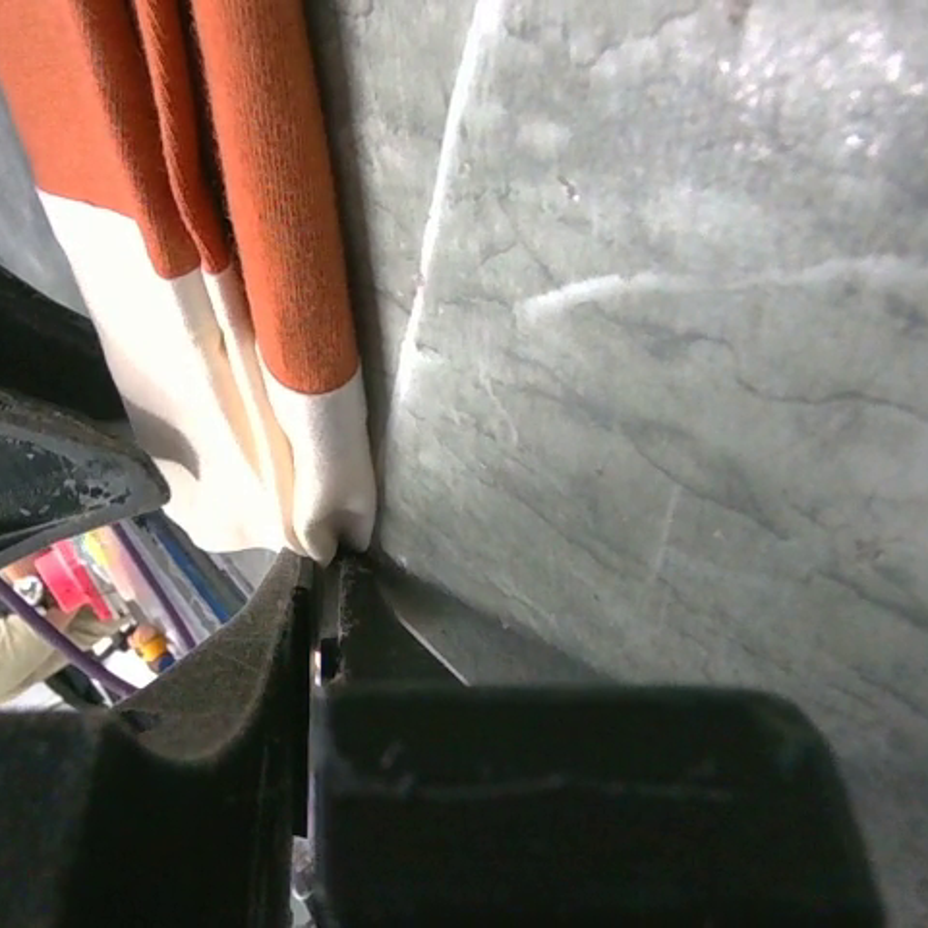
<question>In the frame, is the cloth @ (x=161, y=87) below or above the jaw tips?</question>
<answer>Above.</answer>
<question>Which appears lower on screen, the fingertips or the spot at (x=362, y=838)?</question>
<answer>The spot at (x=362, y=838).</answer>
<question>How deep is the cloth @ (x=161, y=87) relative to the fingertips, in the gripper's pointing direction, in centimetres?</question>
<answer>1.0 centimetres.</answer>
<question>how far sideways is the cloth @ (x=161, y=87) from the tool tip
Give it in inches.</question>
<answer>Left by 0.7 inches.</answer>
